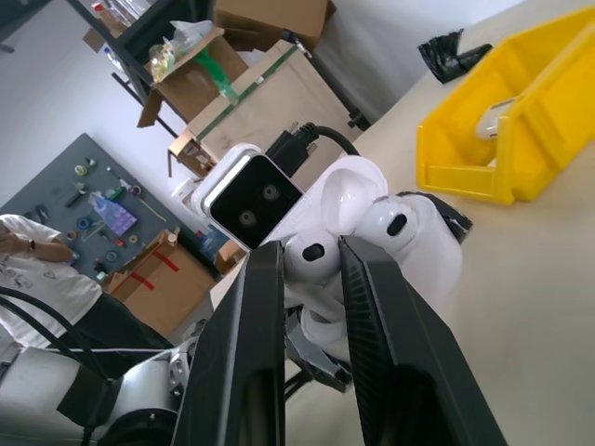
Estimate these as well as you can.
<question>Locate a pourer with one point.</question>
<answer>not in the image</answer>
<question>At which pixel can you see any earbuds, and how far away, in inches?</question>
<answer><310, 258>, 4 inches</answer>
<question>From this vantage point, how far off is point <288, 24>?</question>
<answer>38 inches</answer>
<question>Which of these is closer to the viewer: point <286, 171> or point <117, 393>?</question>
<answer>point <286, 171></answer>
